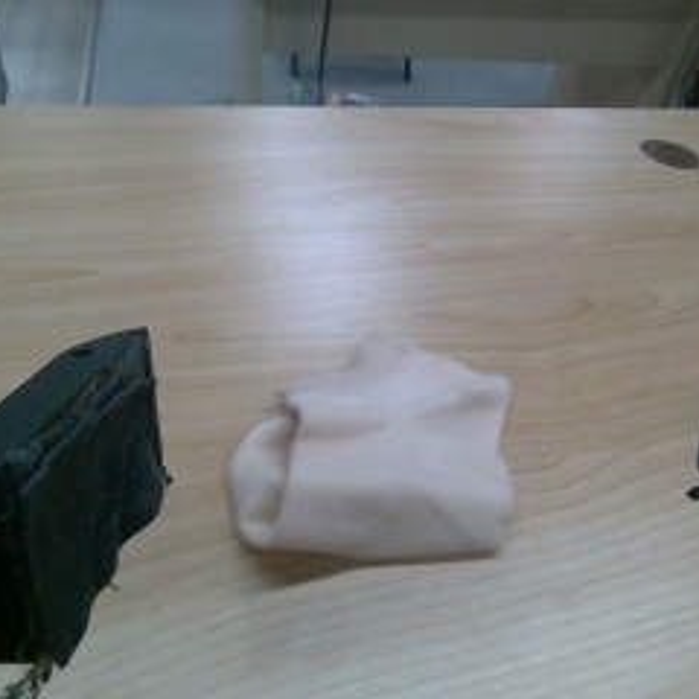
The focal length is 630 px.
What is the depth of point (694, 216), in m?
0.426
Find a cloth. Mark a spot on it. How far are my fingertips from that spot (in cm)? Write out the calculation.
Where the fingertips would meet: pixel (421, 391), depth ≈ 11.4 cm
Cloth: pixel (368, 473), depth ≈ 21.1 cm
Forward = object depth - fingertip depth = 21.1 - 11.4 = 9.7 cm
Right of the fingertips ≈ -0.9 cm
Down from the fingertips ≈ 3.4 cm
Distance = √(forward² + right² + down²) = √(9.7² + (-0.9)² + 3.4²) = 10.3 cm
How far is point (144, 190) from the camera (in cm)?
36.6
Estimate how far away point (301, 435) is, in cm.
22.6
